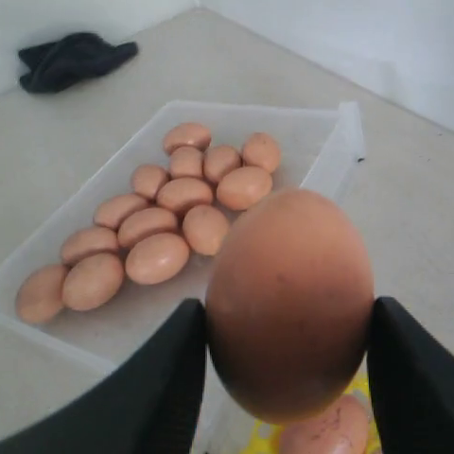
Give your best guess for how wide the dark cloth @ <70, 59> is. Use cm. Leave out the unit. 8.2
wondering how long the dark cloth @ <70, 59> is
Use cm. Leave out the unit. 20.2
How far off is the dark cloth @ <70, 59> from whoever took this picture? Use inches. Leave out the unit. 30.6
